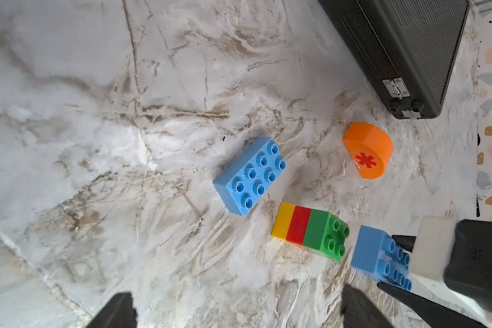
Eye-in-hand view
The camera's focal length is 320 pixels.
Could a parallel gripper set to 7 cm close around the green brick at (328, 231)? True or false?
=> True.
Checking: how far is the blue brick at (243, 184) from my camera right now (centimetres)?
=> 25.8 cm.
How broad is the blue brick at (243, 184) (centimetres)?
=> 3.5 cm.
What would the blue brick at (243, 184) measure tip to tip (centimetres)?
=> 6.5 cm.
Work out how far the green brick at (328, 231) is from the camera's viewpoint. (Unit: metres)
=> 0.269 m.
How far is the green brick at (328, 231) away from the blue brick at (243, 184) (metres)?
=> 0.083 m.
